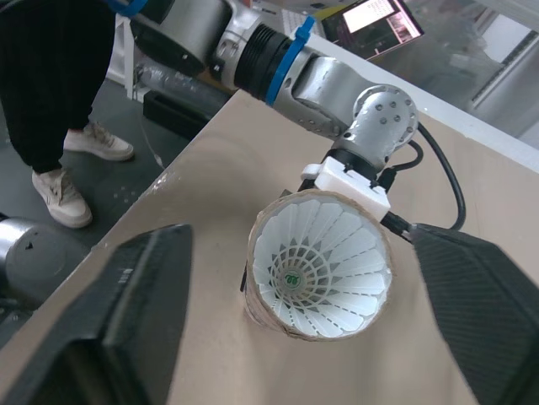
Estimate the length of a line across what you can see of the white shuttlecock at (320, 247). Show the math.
Actual size ≈ 8.1 cm
Endpoints: (320, 191), (320, 337)
Size in the image = 337 - 191 = 146 px
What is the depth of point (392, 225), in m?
0.253
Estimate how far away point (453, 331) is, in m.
0.080
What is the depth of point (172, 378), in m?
0.077
